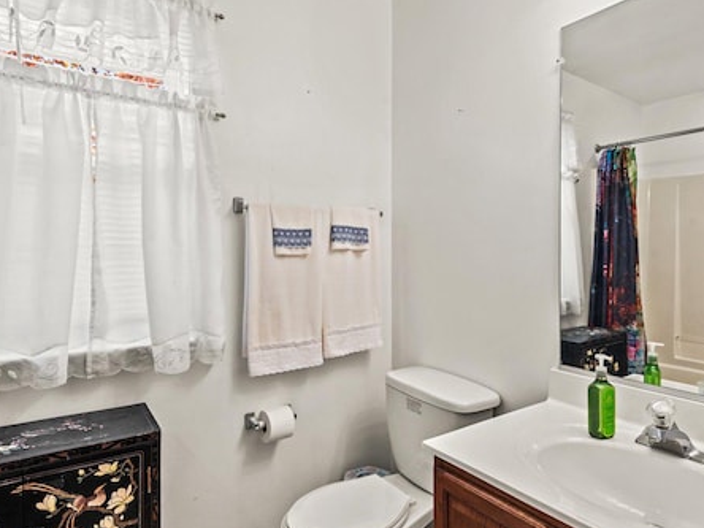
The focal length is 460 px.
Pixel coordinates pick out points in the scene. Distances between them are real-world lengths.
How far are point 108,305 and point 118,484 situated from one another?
1.76 ft

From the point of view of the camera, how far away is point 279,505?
194cm

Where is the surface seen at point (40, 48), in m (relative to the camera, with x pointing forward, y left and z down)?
(1.46, 0.94, -0.65)

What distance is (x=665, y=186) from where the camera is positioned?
3.95 ft

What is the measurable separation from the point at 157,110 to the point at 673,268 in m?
1.68

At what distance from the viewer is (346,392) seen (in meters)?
2.09

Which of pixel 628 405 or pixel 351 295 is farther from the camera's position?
pixel 351 295

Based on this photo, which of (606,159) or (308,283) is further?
(308,283)

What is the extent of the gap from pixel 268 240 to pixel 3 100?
88 centimetres

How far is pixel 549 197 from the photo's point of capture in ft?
4.87

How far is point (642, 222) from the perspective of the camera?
126 cm

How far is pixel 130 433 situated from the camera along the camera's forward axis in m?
1.39

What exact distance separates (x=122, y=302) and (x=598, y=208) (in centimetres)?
155

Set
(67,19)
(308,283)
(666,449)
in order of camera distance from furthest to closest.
(308,283)
(67,19)
(666,449)

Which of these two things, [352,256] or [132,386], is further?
[352,256]

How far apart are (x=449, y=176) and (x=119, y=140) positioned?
3.98ft

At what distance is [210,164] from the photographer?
1711 millimetres

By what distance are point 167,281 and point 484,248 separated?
3.75ft

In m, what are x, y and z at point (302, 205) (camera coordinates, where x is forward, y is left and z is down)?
(1.95, 0.20, -0.25)

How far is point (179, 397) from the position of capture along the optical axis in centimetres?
172

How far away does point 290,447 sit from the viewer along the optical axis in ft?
6.41

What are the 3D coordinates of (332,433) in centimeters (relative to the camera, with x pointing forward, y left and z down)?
(205, 8, 75)

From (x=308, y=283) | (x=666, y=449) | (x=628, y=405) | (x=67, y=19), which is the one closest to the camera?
(x=666, y=449)
